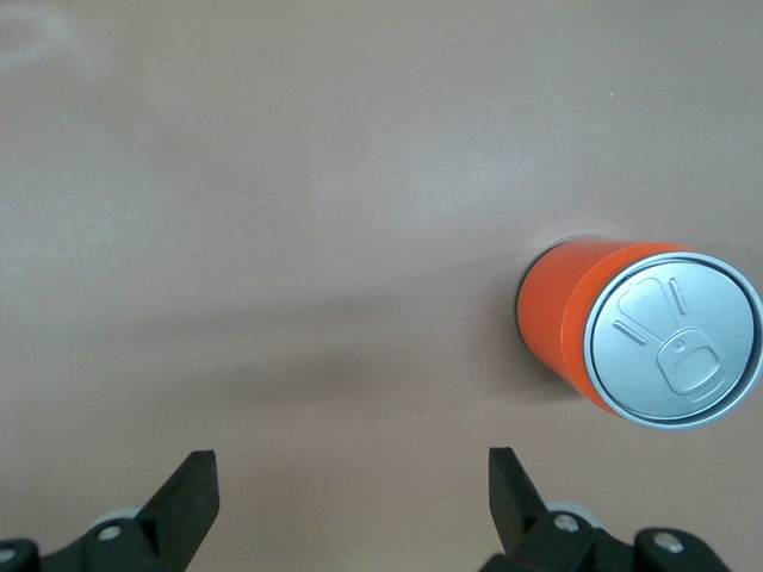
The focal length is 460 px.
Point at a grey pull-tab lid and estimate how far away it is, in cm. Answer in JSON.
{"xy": [671, 350], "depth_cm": 41.9}
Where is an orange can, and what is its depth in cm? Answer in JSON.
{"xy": [647, 324], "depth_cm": 41.6}
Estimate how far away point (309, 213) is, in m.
0.606
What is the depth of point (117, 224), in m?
0.614
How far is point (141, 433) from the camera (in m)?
0.653
